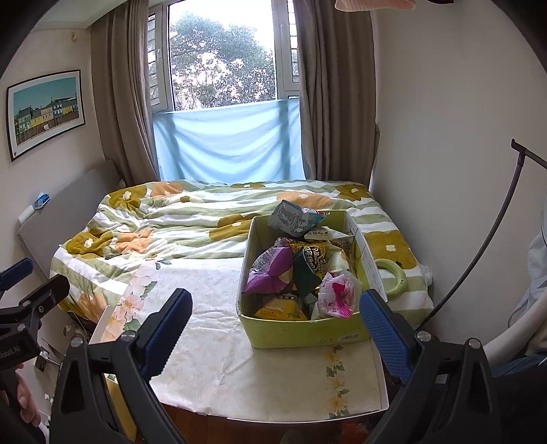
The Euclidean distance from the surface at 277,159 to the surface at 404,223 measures 1082 millimeters.
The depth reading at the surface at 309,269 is 356 millimeters.
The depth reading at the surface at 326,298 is 303 millimeters.
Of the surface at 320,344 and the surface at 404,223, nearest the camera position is the surface at 320,344.
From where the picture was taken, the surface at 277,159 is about 1628 millimeters away.
